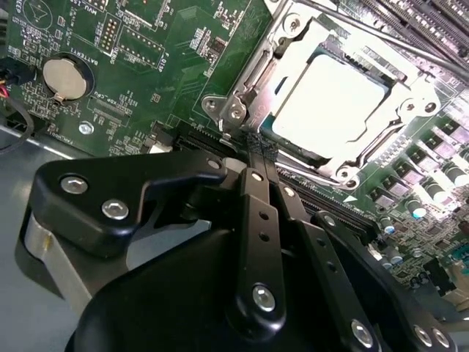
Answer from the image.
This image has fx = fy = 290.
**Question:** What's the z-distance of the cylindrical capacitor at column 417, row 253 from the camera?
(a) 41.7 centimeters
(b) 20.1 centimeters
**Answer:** b

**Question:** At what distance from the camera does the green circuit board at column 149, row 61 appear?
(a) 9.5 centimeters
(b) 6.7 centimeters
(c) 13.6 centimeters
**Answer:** c

